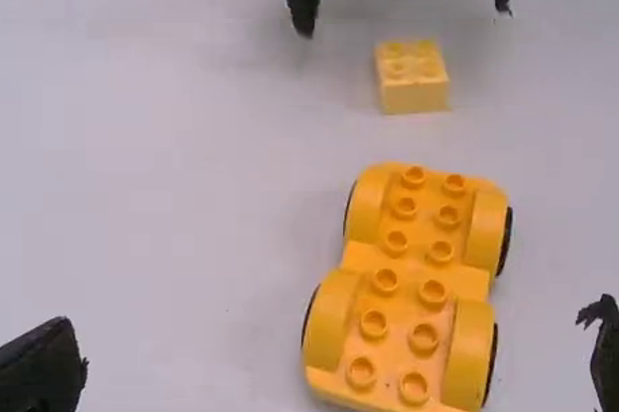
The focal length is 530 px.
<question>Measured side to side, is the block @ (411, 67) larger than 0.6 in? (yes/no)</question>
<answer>Yes.</answer>
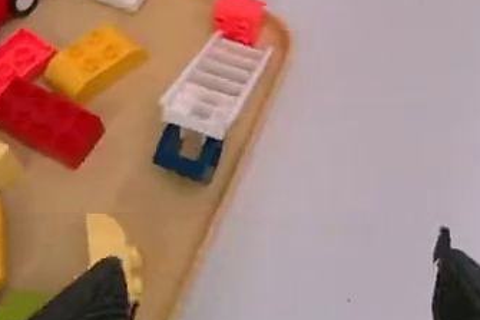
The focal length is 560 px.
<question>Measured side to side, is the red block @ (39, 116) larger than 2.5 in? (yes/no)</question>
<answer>No.</answer>
